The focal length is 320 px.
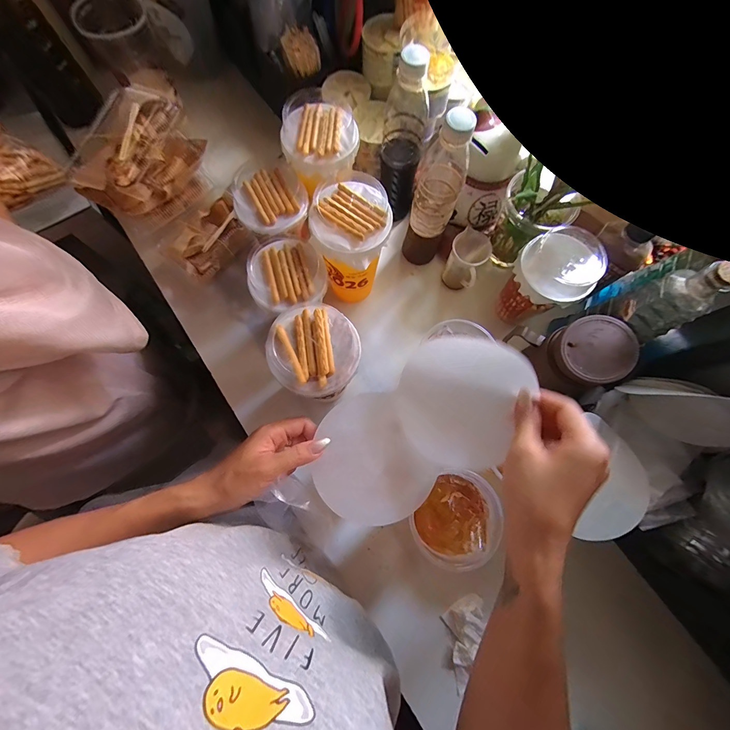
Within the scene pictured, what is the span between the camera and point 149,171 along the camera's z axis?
423 mm

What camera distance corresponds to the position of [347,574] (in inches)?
15.86

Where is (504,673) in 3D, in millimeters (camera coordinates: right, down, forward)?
(96, 214, 224)

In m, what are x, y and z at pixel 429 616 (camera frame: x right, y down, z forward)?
(0.081, 0.315, 0.405)

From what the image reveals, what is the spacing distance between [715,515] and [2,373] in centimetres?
71.8

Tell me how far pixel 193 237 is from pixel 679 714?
896mm

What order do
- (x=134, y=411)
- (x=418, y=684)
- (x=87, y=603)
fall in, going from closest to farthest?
1. (x=87, y=603)
2. (x=418, y=684)
3. (x=134, y=411)

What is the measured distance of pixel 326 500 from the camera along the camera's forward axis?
1.048ft

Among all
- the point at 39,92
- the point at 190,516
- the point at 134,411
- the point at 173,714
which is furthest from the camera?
the point at 39,92

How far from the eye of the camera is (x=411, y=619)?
403 millimetres

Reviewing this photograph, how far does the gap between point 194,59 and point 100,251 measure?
15.51 inches

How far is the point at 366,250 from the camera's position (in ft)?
1.178

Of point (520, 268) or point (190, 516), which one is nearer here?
point (190, 516)

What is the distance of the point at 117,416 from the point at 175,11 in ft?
2.133

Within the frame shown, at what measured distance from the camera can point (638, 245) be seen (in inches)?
15.72

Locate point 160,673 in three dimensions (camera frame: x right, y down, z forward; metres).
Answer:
(-0.096, 0.145, 0.151)

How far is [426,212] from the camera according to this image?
0.418m

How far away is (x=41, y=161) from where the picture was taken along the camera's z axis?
0.466 metres

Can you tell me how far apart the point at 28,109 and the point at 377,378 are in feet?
2.576

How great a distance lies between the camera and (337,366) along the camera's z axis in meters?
0.323

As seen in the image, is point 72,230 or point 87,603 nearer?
point 87,603

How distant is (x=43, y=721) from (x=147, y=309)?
3.754 ft

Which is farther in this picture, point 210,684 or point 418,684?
point 418,684
